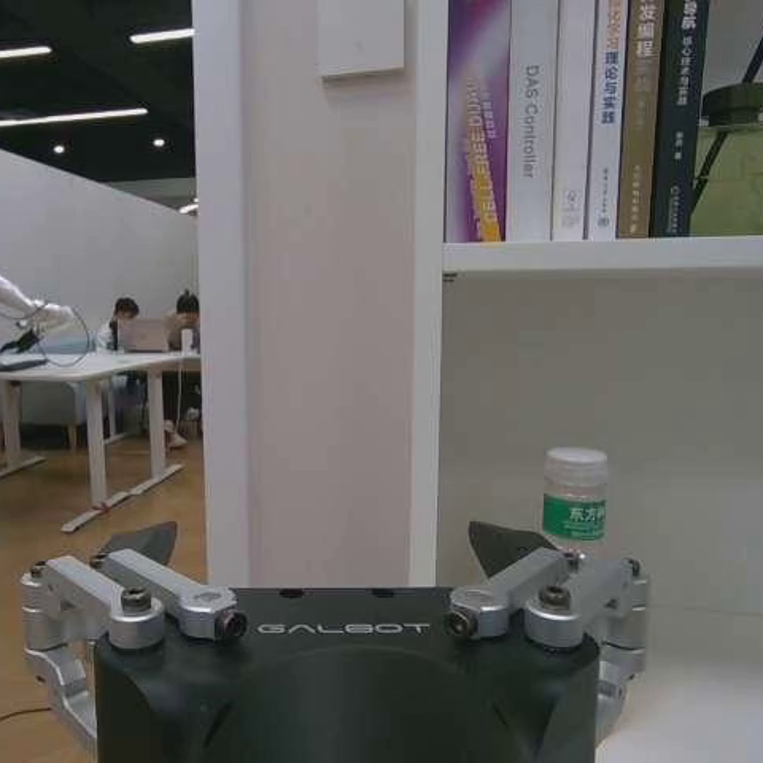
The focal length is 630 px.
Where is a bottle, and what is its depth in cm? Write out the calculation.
Location: (577, 472)
Edge pixels: (543, 500), (607, 504)
Size in the image = √((607 − 543)² + (504 − 500)²) = 64 px
Real size ≈ 4.2 cm
Depth = focal length × real size / size in the image = 630 × 4.2 / 64 = 41.3 cm
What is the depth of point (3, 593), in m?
2.285
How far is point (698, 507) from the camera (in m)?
0.609
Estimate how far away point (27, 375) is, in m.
2.918
